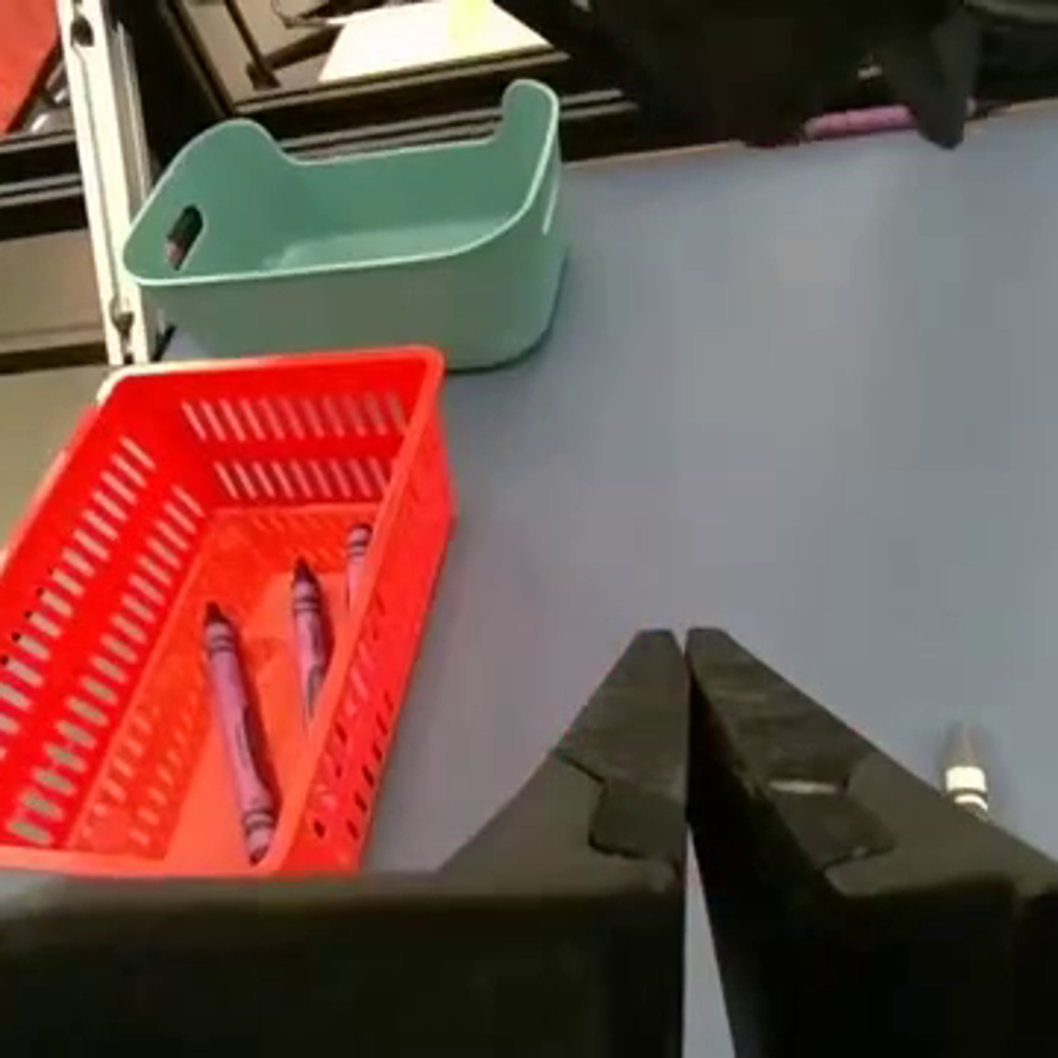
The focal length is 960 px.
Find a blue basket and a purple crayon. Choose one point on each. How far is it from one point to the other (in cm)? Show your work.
Blue basket: pixel (310, 292), depth: about 30.9 cm
Purple crayon: pixel (230, 700), depth: about 26.9 cm
Offset across the image: about 12.5 cm
Depth offset = 30.9 - 26.9 = 4.0 cm
Straight-line distance = sqrt(offset across the image^2 + depth offset^2) = sqrt(12.5^2 + 4.0^2) = 13.1 cm
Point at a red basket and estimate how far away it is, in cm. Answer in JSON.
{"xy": [48, 768], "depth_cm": 25.5}
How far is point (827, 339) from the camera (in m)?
0.322
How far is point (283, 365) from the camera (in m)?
0.279
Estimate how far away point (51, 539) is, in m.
0.263
